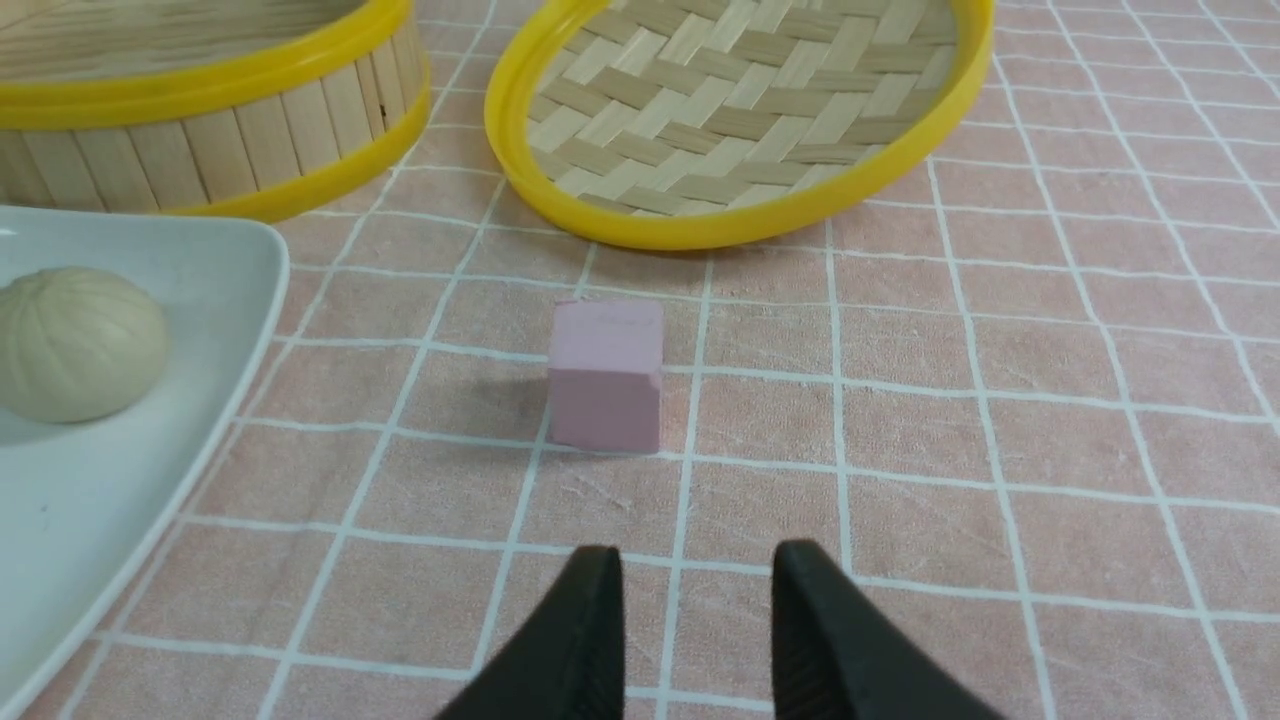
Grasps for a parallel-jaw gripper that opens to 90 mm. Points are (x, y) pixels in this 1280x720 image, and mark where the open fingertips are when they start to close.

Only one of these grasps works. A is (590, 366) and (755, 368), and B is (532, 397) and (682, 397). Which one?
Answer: B

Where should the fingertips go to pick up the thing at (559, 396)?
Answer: [[521, 395], [693, 397]]

